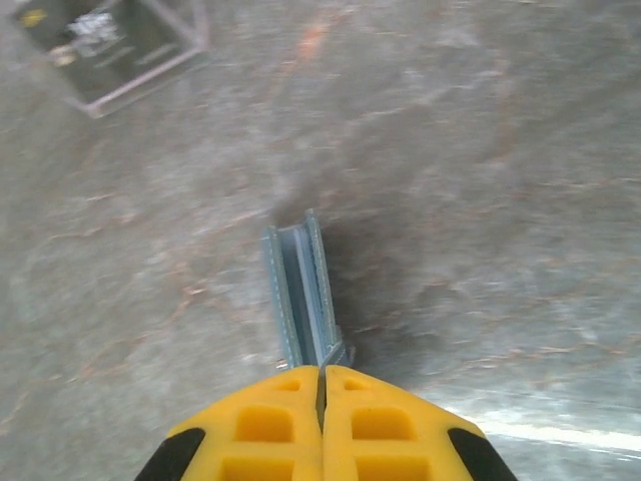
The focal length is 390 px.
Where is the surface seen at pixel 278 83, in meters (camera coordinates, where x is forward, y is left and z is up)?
(0.192, 0.022, 0.075)

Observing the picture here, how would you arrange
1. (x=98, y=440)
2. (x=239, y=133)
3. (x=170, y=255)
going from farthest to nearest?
(x=98, y=440)
(x=170, y=255)
(x=239, y=133)

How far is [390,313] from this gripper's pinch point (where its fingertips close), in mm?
87

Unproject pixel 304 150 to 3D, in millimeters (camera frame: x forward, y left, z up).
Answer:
(188, 9, 41)

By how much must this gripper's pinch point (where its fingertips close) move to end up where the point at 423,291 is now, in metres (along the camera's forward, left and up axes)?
(0.074, -0.042, 0.012)

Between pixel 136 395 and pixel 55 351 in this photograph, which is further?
pixel 55 351

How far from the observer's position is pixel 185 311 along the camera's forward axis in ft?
0.763

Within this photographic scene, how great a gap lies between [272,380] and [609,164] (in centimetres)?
13.4

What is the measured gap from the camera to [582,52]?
0.136 metres

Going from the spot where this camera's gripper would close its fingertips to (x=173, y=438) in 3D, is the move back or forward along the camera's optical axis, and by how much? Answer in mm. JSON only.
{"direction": "back", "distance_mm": 33}

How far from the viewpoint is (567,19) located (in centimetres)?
13.7

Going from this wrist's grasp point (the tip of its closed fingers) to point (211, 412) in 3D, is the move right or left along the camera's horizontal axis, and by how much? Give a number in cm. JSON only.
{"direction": "left", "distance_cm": 2.0}

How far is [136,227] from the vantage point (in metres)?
0.246

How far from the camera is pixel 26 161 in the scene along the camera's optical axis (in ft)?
0.972

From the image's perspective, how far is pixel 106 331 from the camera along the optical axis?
0.268 meters

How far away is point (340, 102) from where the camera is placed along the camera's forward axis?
17.8 cm

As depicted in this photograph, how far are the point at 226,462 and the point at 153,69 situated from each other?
220 millimetres

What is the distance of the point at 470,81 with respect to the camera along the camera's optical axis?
153mm

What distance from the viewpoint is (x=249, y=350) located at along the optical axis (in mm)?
212

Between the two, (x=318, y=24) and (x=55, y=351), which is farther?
(x=55, y=351)

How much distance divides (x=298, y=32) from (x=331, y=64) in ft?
0.080

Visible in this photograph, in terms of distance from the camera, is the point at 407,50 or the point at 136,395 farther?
the point at 136,395

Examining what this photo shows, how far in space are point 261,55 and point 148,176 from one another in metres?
0.103

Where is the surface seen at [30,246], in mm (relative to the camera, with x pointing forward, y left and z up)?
(303, 230, -7)

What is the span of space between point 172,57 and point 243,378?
0.587 ft

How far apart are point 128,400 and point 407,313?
8.16 inches

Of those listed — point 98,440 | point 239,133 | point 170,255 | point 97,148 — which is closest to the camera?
point 239,133
